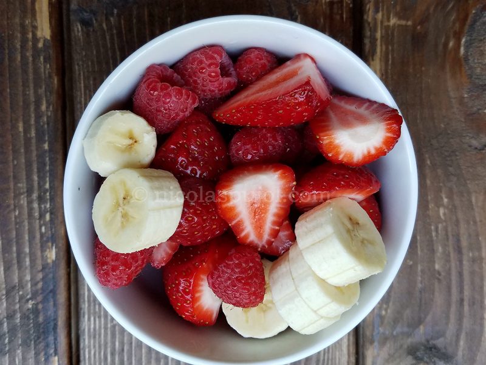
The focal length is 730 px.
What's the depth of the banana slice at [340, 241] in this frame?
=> 0.243 m
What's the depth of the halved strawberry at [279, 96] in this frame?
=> 0.248 m
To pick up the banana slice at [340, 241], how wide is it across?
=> 0.031 m
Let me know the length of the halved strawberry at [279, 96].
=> 0.039 m
